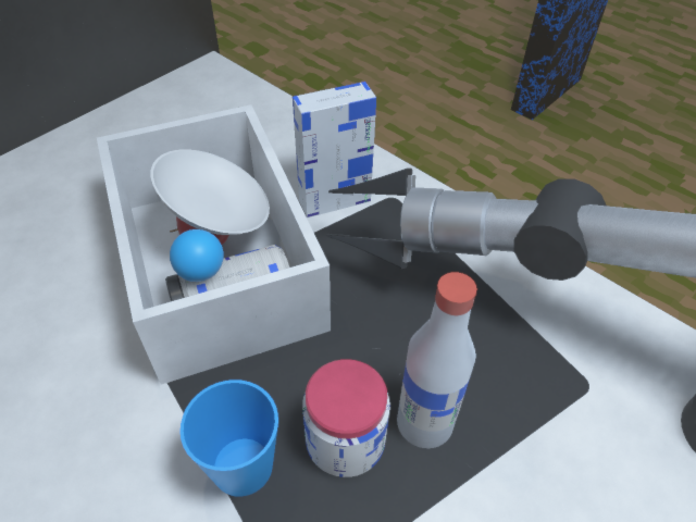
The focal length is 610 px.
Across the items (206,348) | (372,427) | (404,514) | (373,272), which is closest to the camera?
(372,427)

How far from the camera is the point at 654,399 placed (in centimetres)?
67.0

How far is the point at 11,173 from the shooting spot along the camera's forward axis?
899 millimetres

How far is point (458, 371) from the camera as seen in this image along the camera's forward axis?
0.52 metres

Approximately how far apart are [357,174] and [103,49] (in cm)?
47.2

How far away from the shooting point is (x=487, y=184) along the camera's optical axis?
1.98 metres

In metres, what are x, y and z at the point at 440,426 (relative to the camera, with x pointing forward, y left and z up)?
(0.594, -0.090, -0.161)

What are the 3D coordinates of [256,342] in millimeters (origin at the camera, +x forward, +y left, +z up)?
(683, 103, -91)

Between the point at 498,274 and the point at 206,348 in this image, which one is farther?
the point at 498,274

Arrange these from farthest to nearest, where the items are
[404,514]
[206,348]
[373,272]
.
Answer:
1. [373,272]
2. [206,348]
3. [404,514]

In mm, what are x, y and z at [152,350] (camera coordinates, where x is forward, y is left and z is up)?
(626, 200, -92)

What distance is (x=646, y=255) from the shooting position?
538 millimetres

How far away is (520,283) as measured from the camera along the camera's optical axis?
0.78 meters

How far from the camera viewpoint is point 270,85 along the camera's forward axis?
1053 millimetres

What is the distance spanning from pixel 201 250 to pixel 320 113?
22.1 cm

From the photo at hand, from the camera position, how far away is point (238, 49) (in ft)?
8.17

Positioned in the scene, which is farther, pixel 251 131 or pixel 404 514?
pixel 251 131

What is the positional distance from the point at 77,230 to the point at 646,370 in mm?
736

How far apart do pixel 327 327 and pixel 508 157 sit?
5.007 ft

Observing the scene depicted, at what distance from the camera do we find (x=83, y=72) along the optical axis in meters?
0.95

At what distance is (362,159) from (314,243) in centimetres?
19.6

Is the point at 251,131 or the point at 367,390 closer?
the point at 367,390

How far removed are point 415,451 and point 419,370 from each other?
0.14 metres
